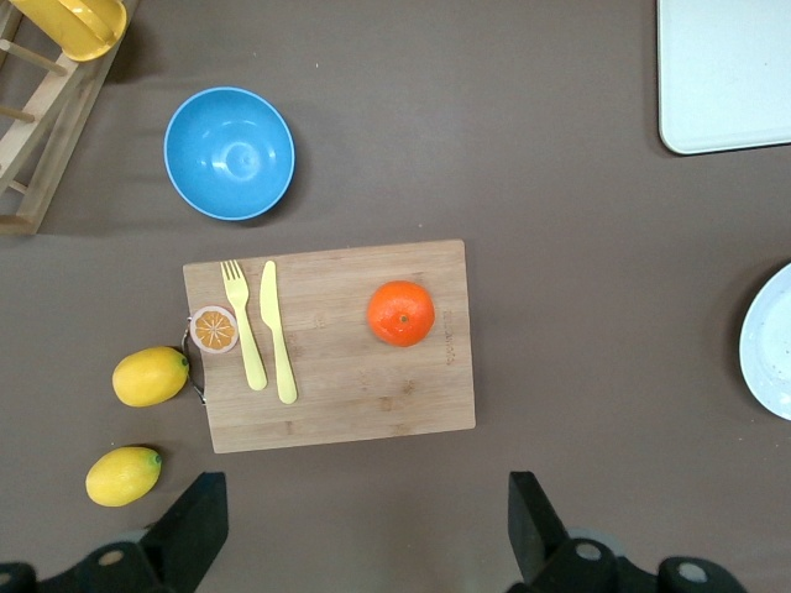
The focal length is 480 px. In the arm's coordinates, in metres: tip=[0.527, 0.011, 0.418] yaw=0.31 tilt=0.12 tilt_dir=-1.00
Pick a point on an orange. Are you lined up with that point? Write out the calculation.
Orange: pixel (402, 305)
Where the gripper would land: (379, 289)
Gap right in the image ≈ 0.024 m
Gap up in the image ≈ -0.014 m
Image right, in the arm's axes = (cos(yaw), sin(yaw)) = (cos(0.31), sin(0.31)) = (0.952, 0.305)
Image up, in the arm's axes = (-sin(yaw), cos(yaw)) = (-0.305, 0.952)
Move = gap right × image right + gap up × image up = 0.024 × (0.952, 0.305) + (-0.014) × (-0.305, 0.952) = (0.027, -0.006) m
Target = tip + move = (0.527, 0.011) + (0.027, -0.006) = (0.554, 0.005) m
Distance to move = √(0.027² + (-0.006)²) = 0.028 m
Lined up (within 0.02 m)? 0.028 ≥ 0.02, so no
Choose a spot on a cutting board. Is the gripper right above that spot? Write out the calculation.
Cutting board: pixel (363, 388)
Where the gripper would land: (379, 289)
Gap right in the image ≈ -0.023 m
Gap up in the image ≈ -0.127 m
Image right, in the arm's axes = (cos(yaw), sin(yaw)) = (cos(0.31), sin(0.31)) = (0.952, 0.305)
Image up, in the arm's axes = (-sin(yaw), cos(yaw)) = (-0.305, 0.952)
Move = gap right × image right + gap up × image up = -0.023 × (0.952, 0.305) + (-0.127) × (-0.305, 0.952) = (0.017, -0.128) m
Target = tip + move = (0.527, 0.011) + (0.017, -0.128) = (0.544, -0.117) m
Distance to move = √(0.017² + (-0.128)²) = 0.129 m
Lined up (within 0.02 m)? 0.129 ≥ 0.02, so no
